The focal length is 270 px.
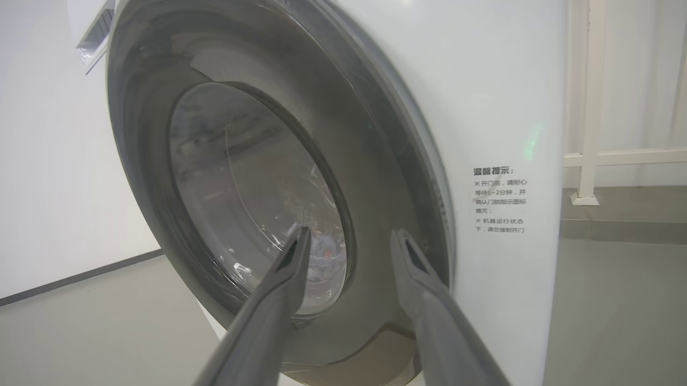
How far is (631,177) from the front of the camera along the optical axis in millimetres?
823

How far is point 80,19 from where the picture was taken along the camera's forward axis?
13.82 inches

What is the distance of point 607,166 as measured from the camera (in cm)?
82.4

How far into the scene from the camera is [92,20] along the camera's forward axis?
13.22 inches

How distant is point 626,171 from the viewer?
82.4cm

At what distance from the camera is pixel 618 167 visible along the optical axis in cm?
82.5

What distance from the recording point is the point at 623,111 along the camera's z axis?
2.512ft
